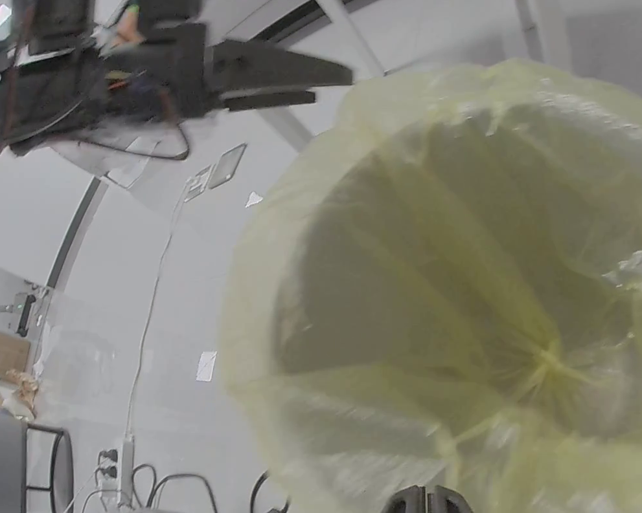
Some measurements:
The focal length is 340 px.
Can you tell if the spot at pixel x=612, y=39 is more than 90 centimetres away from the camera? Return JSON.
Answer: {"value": false}
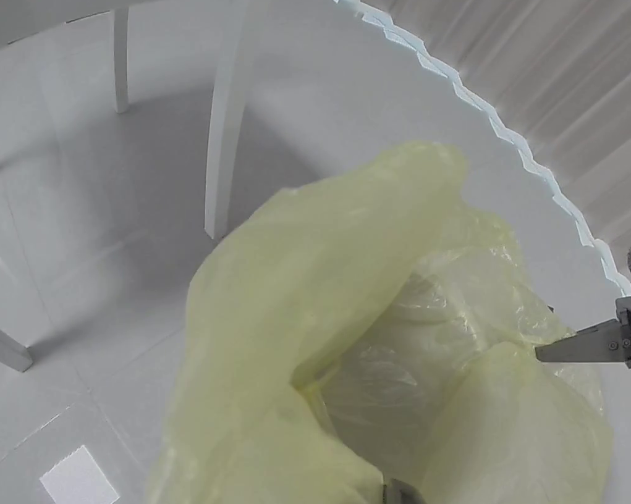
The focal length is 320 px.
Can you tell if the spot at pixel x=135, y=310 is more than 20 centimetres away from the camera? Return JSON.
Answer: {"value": true}
